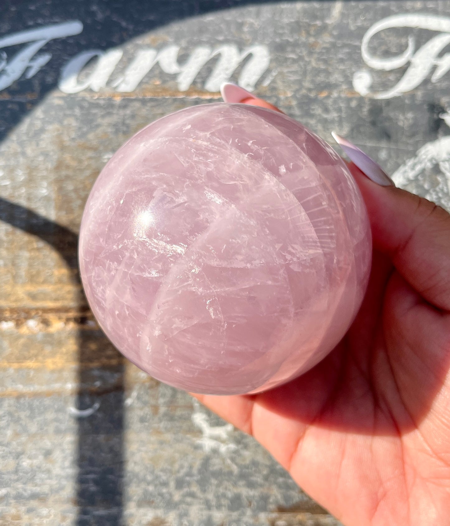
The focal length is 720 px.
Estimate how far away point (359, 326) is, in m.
0.275
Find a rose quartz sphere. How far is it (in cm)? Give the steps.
Position in the image: (224, 248)
Endpoints: (81, 276), (367, 221)
Apparent size = √((367 - 81)² + (276 - 221)²) = 291 px
Physical size ≈ 8.4 cm
Distance from the camera = focal length · physical size / apparent size = 720 · 8.4 / 291 = 20.8 cm
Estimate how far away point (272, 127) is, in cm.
21.7
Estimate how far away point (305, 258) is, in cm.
20.3
